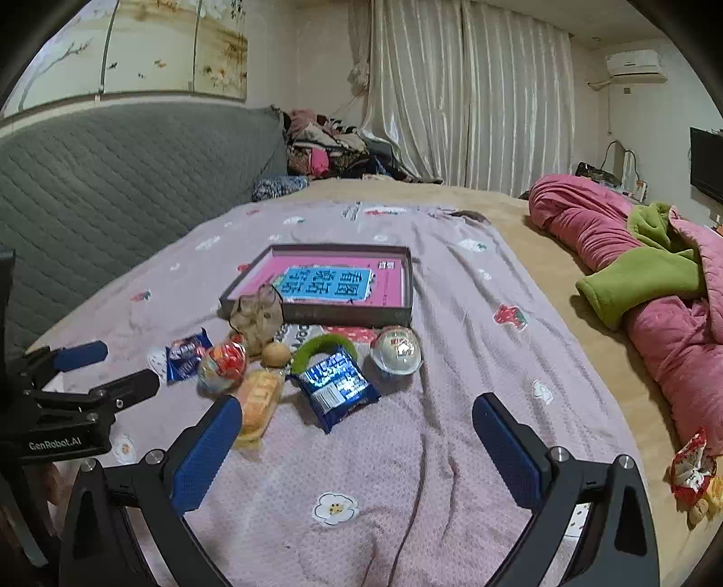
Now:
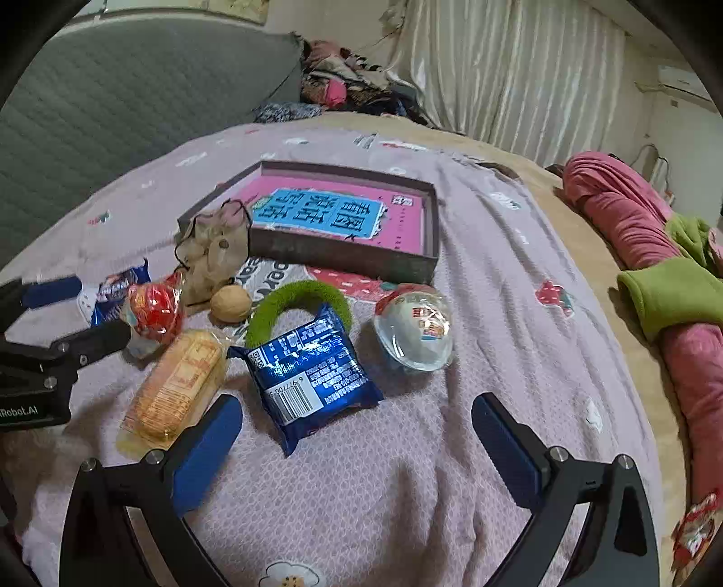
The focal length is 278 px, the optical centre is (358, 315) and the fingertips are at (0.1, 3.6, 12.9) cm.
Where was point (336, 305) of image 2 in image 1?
[346, 345]
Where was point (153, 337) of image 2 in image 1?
[229, 377]
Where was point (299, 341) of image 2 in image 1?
[327, 366]
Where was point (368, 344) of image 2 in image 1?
[369, 367]
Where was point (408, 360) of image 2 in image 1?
[392, 369]
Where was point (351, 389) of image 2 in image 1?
[360, 389]
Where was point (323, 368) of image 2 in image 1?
[342, 379]
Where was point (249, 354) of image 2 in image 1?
[299, 376]
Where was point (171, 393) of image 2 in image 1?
[253, 403]
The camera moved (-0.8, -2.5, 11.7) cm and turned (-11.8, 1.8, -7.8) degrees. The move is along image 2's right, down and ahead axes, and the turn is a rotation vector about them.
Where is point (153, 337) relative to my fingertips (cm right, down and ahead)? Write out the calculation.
Same point in image 1: (229, 377)
Lens distortion: too large to triangulate
Depth: about 15.2 cm
Right of the camera: about -14.1 cm
Down from the camera: about 1.5 cm
Offset = (right, down, depth) - fingertips = (-14.1, 1.5, 15.2) - (0.1, 3.6, 12.9) = (-14.2, -2.1, 2.3) cm
Between the fingers? no
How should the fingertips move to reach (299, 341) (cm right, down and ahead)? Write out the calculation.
Same point in image 1: (327, 366)
Lens distortion: small
With the camera's turn undone = (327, 366) rotated by (11.8, -1.8, 7.8) degrees = (316, 303)
Shift in y = 303 - 341 = -38 px
Pixels from centre = 303 - 315 = -12 px
Depth = (focal length * move down - pixels from centre * move ahead) / shift = (278 * (-2.5) - (-12) * 11.7) / (-38) = (-695 - (-140.4)) / (-38) = -554.6 / (-38) = 14.6 cm
Right of the camera = (x - centre x) * depth / focal length = (299 - 358) * 14.6 / 278 = -3.1 cm
Down from the camera = (y - centre y) * depth / focal length = (341 - 315) * 14.6 / 278 = 1.4 cm
Offset = (right, down, depth) - fingertips = (-3.1, 1.4, 14.6) - (0.1, 3.6, 12.9) = (-3.2, -2.2, 1.7) cm
Between the fingers? no
